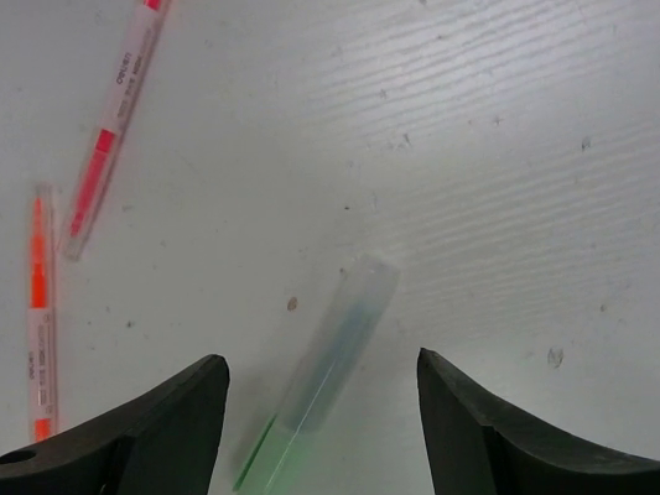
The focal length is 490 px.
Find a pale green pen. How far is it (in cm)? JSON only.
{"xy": [271, 469], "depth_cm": 21.1}
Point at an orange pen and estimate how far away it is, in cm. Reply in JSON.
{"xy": [43, 415], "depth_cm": 21.8}
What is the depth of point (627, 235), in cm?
19.4
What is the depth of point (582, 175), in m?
0.192
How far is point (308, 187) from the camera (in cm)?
19.9
